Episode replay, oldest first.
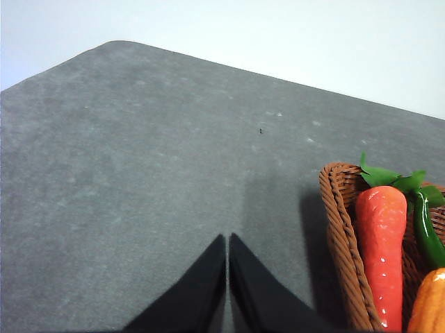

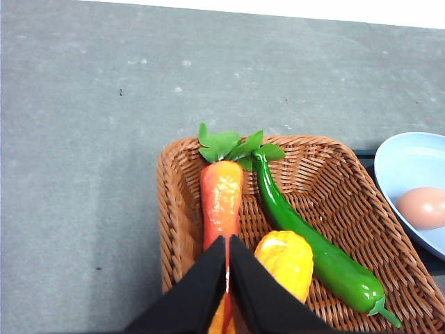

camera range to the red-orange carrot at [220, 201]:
261 mm
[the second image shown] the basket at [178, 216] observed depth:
243 mm
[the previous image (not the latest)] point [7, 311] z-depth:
197 mm
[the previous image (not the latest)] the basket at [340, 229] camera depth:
229 mm
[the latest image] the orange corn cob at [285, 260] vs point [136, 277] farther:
Point [136, 277]
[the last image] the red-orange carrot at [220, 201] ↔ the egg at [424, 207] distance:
221 mm
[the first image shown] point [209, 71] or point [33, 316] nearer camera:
Point [33, 316]
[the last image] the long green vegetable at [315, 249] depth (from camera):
271 mm
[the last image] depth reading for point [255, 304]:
77 mm
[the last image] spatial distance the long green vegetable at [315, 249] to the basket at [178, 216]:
121 mm
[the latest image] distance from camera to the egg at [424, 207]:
330 mm
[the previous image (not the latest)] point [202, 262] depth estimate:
101 mm
